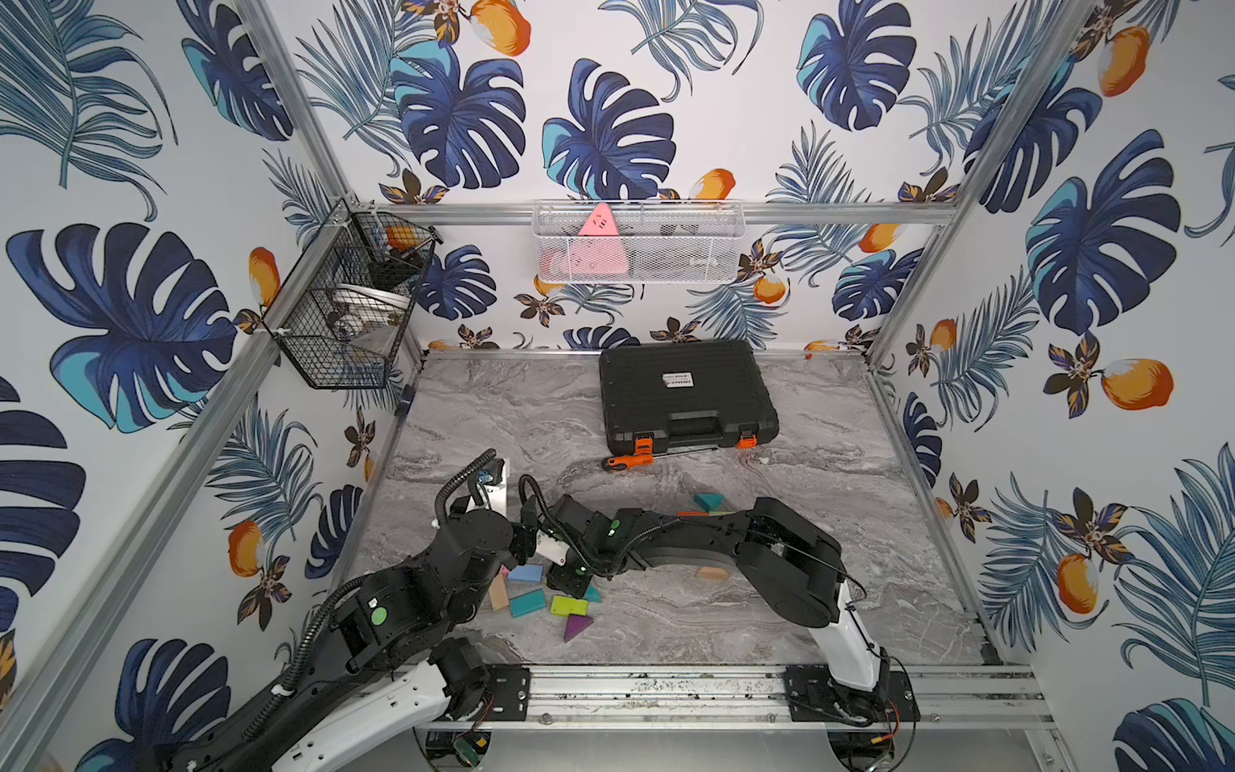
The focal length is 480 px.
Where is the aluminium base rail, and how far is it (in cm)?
(561, 696), 77.2 cm
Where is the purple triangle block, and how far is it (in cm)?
(576, 624), 81.6 cm
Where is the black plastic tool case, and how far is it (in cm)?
(661, 394), 108.5 cm
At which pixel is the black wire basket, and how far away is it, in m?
(338, 320), 0.849 m
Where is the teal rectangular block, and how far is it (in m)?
(529, 603), 0.847 m
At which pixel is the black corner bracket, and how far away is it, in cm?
(410, 390), 116.3 cm
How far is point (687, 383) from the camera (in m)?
1.08
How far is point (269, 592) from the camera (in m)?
0.75
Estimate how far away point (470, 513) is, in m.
0.51
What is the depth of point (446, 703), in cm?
63.3
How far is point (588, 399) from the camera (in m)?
1.15
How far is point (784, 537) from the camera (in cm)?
56.5
